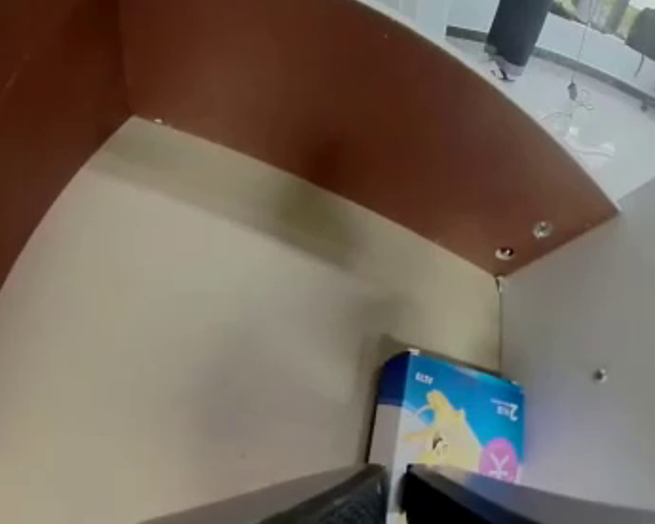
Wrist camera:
Query: the small blue box or point (481,316) nearer to camera
Result: The small blue box
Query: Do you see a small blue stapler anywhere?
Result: No
Query: Tell me the distance between the camera and point (363,118).
Result: 137mm
Query: Report the point-to-point distance between point (259,441) and point (302,426).
Result: 21mm
